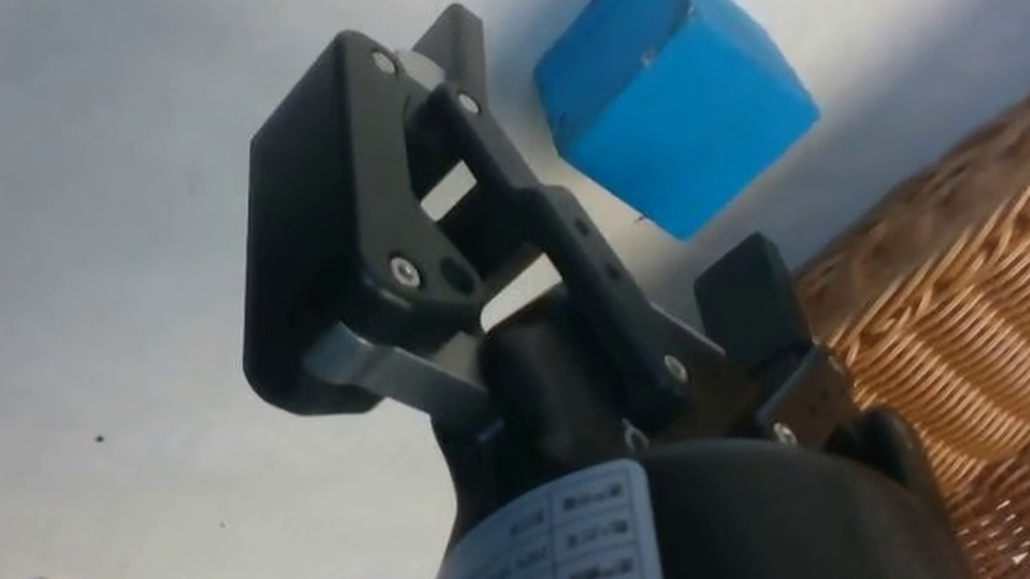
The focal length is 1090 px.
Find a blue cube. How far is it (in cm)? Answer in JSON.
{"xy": [676, 87], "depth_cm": 27.4}
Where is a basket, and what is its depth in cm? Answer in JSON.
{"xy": [950, 374], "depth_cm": 39.7}
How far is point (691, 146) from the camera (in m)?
0.285
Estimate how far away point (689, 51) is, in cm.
26.8
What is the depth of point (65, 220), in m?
0.341
